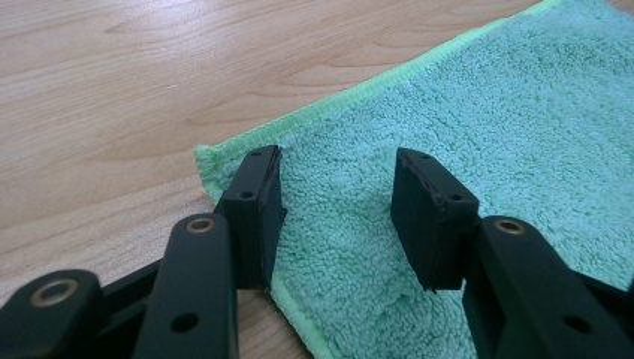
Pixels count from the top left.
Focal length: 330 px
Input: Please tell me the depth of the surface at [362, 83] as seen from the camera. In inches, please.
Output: 5.3 in
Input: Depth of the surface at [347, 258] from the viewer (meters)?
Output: 0.094 m
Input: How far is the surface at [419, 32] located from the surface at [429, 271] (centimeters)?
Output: 13.0 cm
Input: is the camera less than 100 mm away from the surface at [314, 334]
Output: yep
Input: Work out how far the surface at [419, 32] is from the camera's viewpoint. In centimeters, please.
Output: 16.2 cm
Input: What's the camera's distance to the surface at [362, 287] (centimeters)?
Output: 9.1 cm
